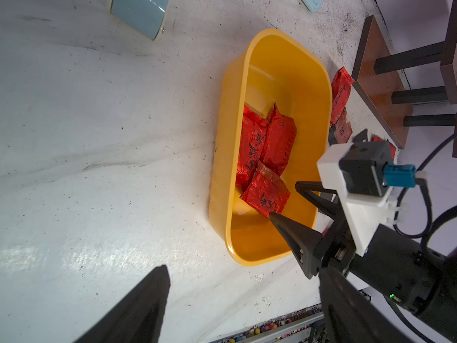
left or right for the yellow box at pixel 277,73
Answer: right
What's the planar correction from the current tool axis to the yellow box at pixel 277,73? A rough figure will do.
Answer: right by 4 cm; up by 8 cm
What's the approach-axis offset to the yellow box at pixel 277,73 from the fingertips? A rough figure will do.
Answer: about 24 cm
